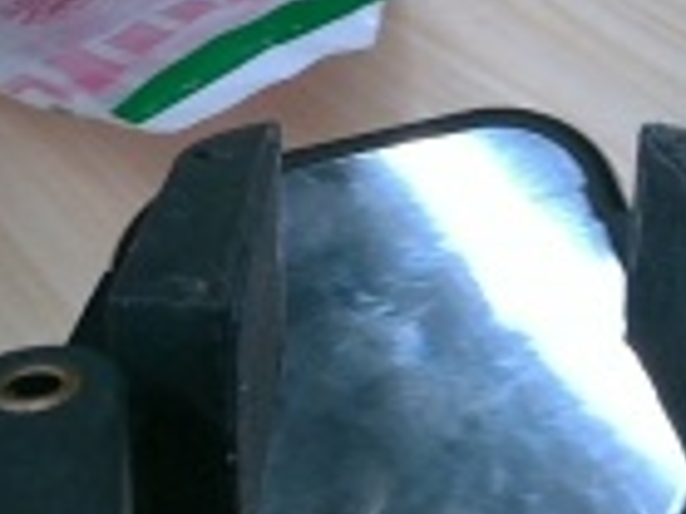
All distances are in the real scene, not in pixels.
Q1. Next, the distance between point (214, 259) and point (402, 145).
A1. around 0.090 m

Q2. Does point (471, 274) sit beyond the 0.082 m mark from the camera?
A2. yes

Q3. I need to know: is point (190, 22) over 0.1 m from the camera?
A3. yes

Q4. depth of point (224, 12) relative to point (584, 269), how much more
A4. around 0.079 m

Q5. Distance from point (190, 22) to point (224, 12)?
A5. around 0.008 m

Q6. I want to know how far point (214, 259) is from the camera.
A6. around 0.078 m

